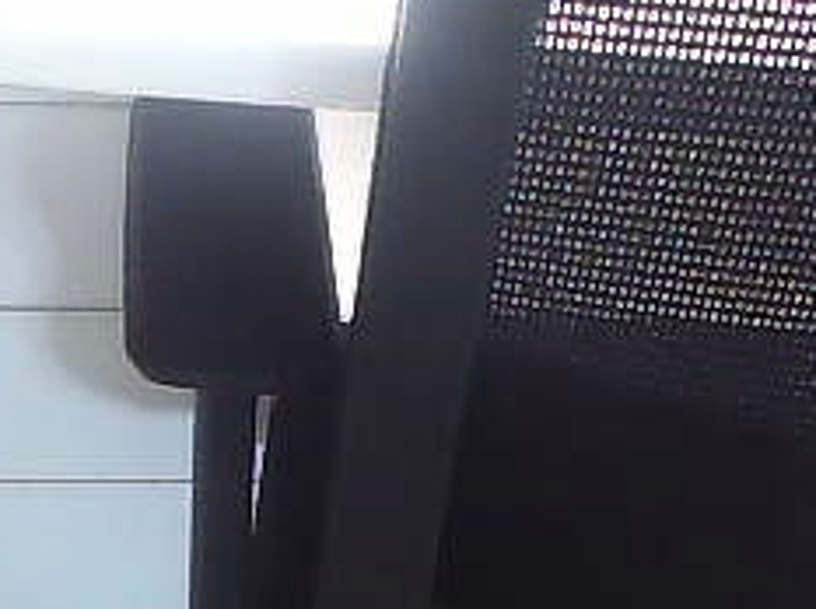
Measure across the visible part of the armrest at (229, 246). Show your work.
Actual size ≈ 8.1 cm
Edges: (124, 246), (327, 246)
Apparent size = 327 - 124 = 203 px
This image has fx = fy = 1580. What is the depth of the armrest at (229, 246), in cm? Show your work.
Depth = focal length · actual size / apparent size = 1580 · 8.1 / 203 = 63.0 cm
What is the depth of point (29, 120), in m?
0.829
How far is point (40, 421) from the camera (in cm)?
95.5
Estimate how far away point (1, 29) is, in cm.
51.7
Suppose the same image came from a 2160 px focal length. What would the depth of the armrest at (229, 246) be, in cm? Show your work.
Depth = focal length · actual size / apparent size = 2160 · 8.1 / 203 = 86.2 cm
